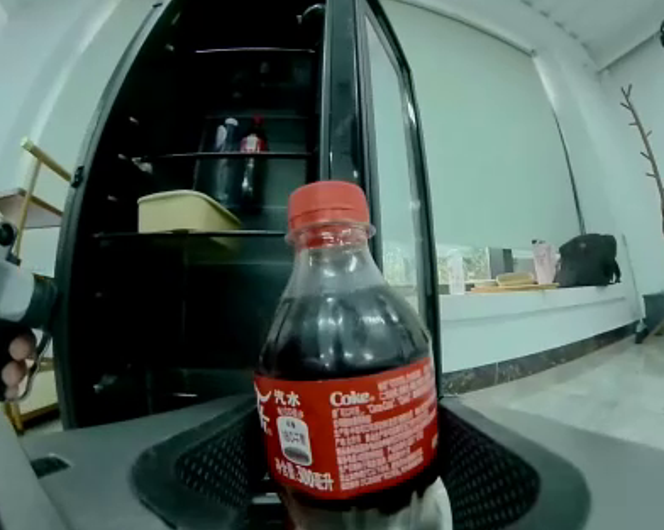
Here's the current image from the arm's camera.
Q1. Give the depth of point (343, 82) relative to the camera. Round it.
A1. 10in

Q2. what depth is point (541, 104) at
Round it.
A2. 59in

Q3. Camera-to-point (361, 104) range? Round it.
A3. 10in

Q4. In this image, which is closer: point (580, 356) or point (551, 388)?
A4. point (551, 388)

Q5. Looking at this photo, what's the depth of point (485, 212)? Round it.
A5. 48in

